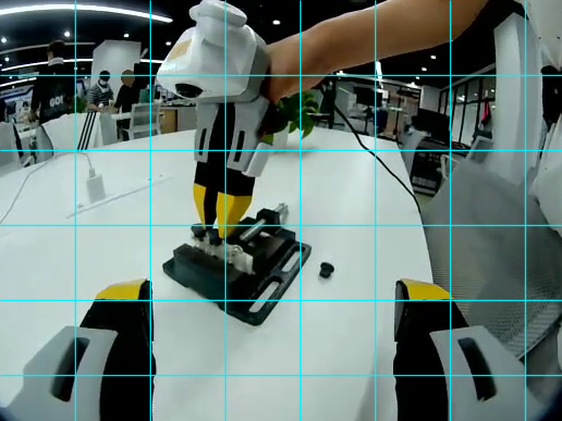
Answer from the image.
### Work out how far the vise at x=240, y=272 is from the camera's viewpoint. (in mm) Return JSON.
{"answer_mm": 206}

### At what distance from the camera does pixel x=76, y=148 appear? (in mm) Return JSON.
{"answer_mm": 707}

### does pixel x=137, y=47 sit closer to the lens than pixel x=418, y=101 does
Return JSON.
{"answer": true}

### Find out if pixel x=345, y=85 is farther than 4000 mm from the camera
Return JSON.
{"answer": true}

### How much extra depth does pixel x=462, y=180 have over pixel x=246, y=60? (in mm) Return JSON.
{"answer_mm": 213}

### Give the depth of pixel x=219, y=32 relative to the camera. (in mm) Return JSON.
{"answer_mm": 114}

